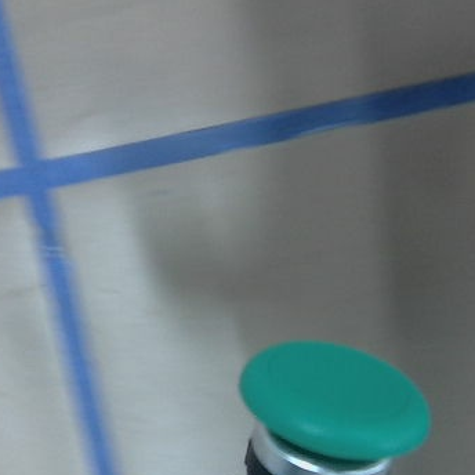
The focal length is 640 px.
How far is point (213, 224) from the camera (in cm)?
22.8
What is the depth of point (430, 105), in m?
0.221
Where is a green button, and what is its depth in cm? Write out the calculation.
Location: (326, 398)
Opposite edges: (242, 378), (428, 424)
Size in the image = √((428 - 242)² + (424 - 378)²) = 192 px
True size ≈ 3.9 cm
Depth = focal length · true size / size in the image = 640 · 3.9 / 192 = 13.0 cm
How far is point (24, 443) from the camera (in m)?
0.246
